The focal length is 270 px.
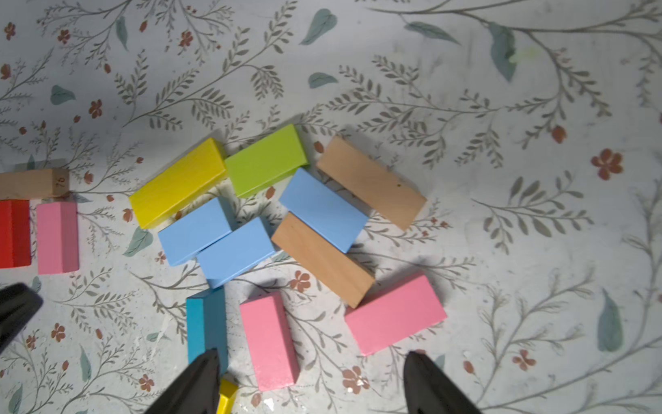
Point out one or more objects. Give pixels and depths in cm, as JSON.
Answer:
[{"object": "loose pink block", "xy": [270, 341], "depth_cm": 19.4}, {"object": "tan block", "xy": [32, 184], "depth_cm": 23.6}, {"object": "building blocks", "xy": [318, 209], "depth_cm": 19.3}]

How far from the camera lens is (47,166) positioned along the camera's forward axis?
0.827 feet

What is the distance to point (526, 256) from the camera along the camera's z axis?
0.184 meters

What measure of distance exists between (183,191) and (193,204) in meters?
0.016

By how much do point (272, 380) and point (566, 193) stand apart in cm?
22.9

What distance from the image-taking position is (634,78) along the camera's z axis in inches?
7.08

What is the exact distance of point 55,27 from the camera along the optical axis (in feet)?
0.846

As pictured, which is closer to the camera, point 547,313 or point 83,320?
point 547,313

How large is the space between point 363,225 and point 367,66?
0.365 feet

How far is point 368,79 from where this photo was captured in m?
0.206

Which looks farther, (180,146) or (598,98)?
(180,146)

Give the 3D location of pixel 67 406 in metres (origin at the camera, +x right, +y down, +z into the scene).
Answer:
(-0.245, 0.173, 0.235)

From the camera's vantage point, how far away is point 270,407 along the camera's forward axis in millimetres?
206

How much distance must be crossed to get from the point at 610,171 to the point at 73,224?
0.418 m

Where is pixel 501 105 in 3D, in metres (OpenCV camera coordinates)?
(0.113, -0.063, 0.191)

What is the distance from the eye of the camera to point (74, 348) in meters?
0.237

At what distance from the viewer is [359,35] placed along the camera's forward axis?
209 millimetres

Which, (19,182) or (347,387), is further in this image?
(19,182)
